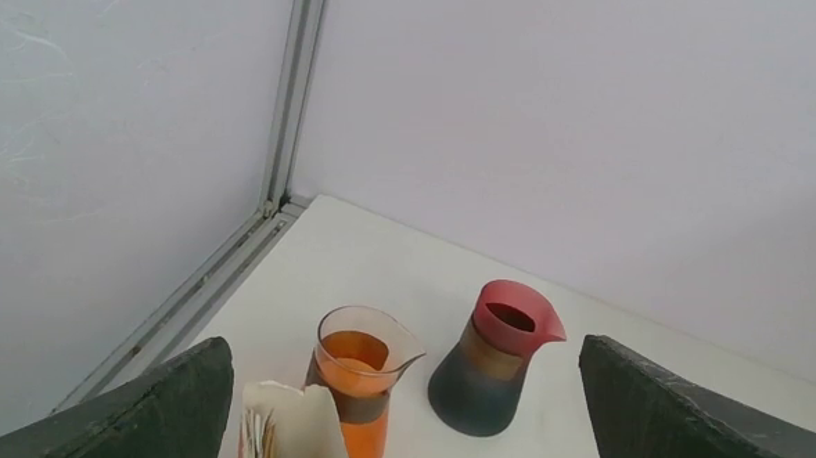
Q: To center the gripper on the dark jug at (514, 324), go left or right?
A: right
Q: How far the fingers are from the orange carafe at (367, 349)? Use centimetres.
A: 32.9 cm
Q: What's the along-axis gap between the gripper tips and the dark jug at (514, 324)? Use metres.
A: 0.237 m
